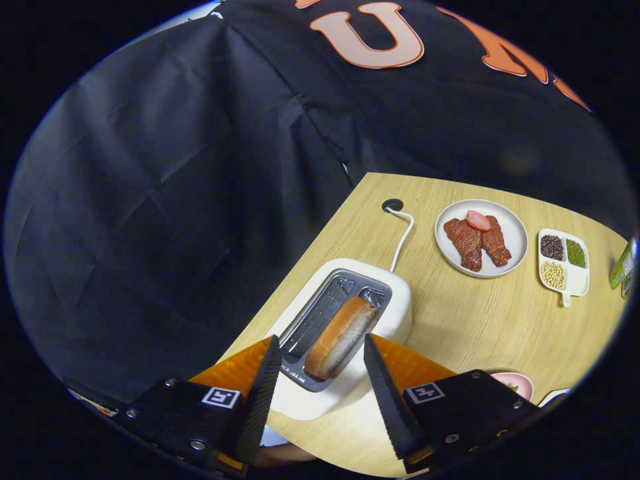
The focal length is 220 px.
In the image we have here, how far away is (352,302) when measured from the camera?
17.1 centimetres

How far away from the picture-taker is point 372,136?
759 millimetres

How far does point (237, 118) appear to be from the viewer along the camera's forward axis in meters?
0.662

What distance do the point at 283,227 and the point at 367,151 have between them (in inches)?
20.61

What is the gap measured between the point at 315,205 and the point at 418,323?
749 millimetres

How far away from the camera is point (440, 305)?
31.4 centimetres

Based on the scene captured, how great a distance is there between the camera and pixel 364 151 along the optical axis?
2.794ft

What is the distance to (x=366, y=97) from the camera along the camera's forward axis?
58.9 centimetres

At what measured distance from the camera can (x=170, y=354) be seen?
0.580 m

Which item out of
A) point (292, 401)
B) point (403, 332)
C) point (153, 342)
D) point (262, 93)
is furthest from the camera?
point (262, 93)

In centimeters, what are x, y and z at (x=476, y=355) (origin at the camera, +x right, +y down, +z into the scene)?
(24.0, 19.7, 22.3)

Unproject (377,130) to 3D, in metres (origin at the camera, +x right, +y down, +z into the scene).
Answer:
(0.217, -0.478, 0.713)

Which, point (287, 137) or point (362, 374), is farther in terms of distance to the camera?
point (287, 137)

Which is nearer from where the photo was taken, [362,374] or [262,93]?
[362,374]

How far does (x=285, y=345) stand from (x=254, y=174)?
741mm

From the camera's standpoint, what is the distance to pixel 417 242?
423 millimetres

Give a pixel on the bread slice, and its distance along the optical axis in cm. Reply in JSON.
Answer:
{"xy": [341, 335], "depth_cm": 15.1}

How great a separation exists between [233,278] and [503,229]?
857mm
